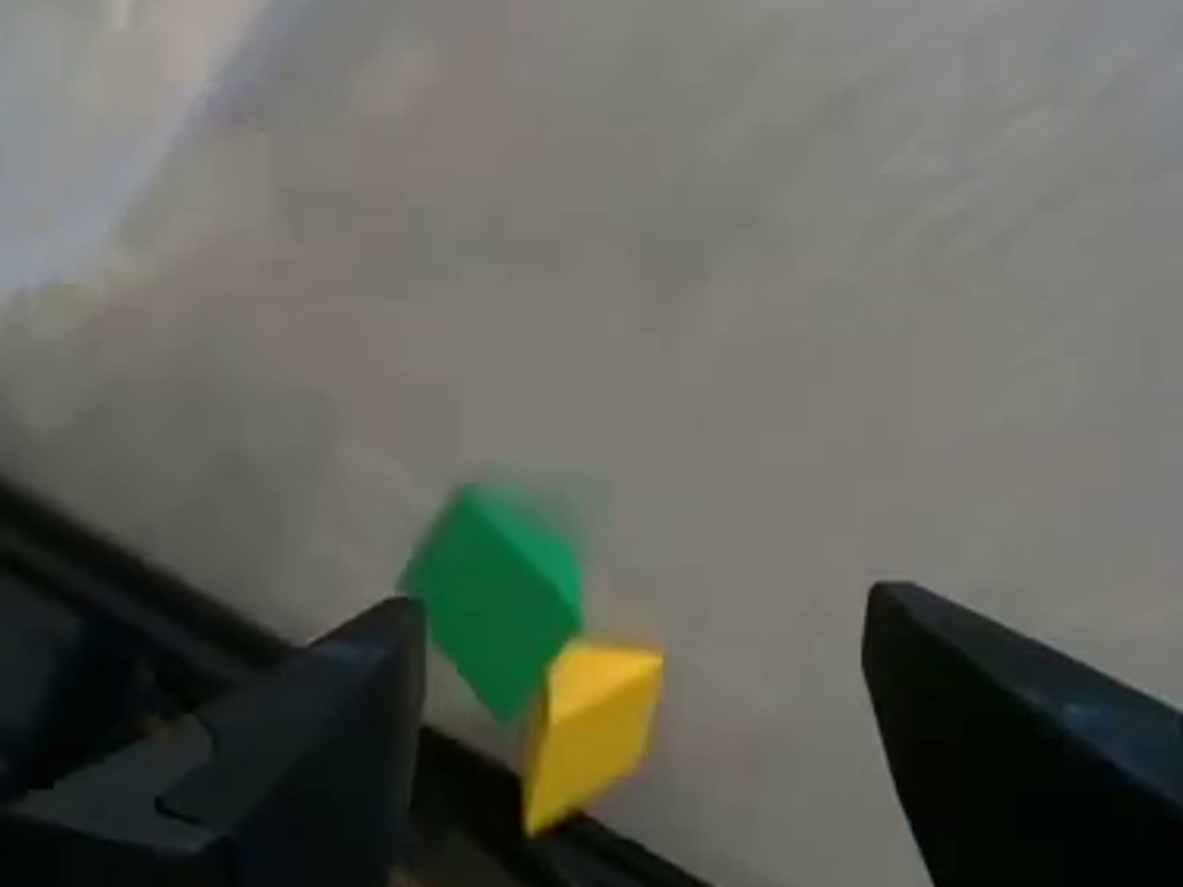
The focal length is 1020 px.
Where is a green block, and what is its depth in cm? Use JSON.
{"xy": [496, 585], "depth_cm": 21.3}
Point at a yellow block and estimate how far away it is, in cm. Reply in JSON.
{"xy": [604, 689], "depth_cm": 21.8}
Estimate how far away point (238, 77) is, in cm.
18.1
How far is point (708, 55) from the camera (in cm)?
18.2
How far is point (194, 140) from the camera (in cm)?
18.5
